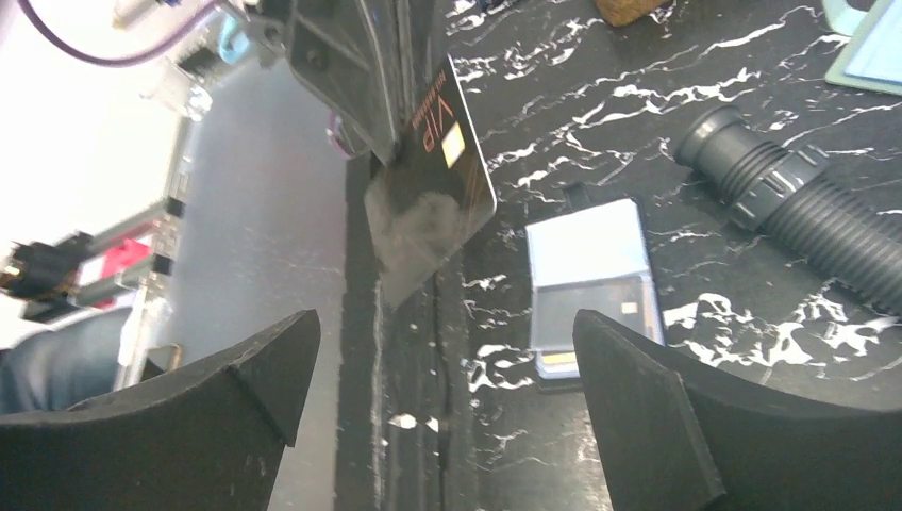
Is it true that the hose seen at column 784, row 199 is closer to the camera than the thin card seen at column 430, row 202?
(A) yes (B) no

B

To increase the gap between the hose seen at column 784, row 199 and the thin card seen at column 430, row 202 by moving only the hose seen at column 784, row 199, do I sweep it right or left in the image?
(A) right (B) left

A

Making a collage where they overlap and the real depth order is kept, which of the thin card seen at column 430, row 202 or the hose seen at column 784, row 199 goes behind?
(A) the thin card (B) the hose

B

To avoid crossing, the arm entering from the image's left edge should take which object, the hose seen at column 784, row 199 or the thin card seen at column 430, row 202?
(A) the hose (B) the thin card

B

